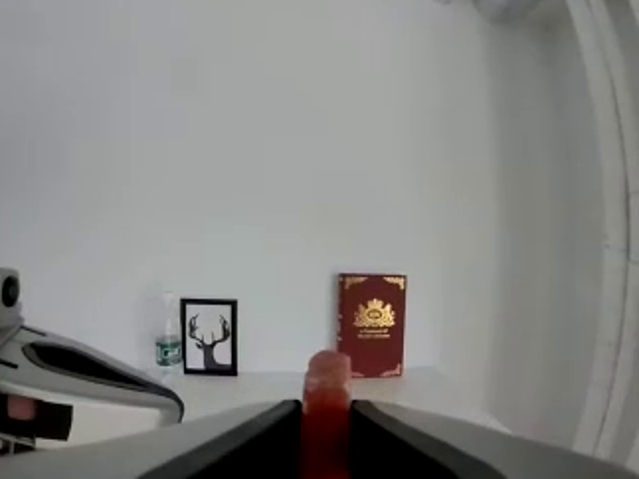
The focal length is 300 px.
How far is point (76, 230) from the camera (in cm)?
67.2
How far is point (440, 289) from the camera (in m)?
0.811
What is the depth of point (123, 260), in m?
0.698
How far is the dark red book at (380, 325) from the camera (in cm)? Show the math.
Actual size: about 17.0 cm
Edge pixels: (339, 325), (404, 325)
Size in pixels = 404 - 339 = 65 px
Distance from the camera = focal length * actual size / size in pixels = 300 * 17.0 / 65 = 78.5 cm
